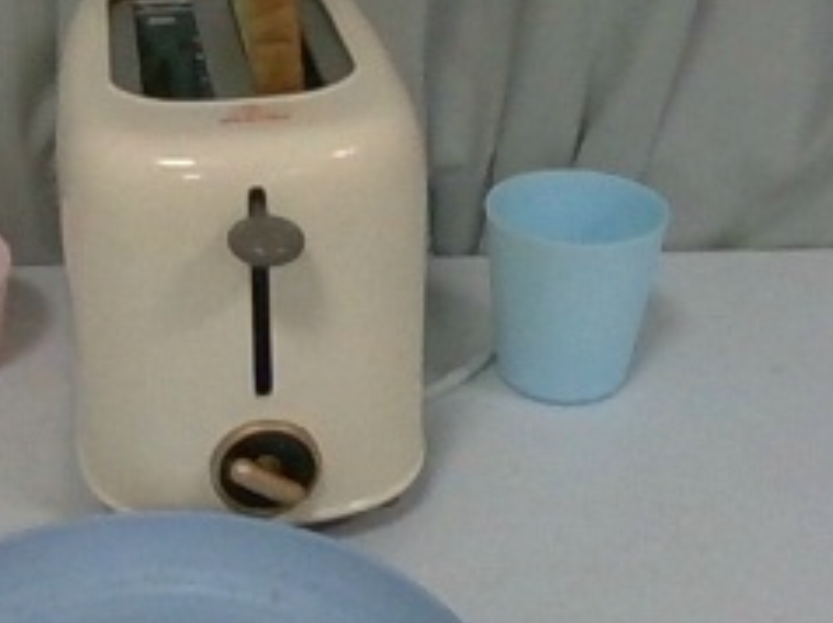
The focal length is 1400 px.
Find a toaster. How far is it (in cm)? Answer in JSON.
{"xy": [246, 232], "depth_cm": 44.9}
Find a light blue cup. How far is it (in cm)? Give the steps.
Location: (565, 313)
Edges: (577, 169), (577, 400)
Apparent size = 400 − 169 = 231 px
Real size ≈ 10.6 cm
Depth = focal length × real size ÷ apparent size = 1400 × 10.6 ÷ 231 = 64.2 cm
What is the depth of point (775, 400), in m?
0.613
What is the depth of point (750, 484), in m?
0.560
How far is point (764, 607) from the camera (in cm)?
49.8
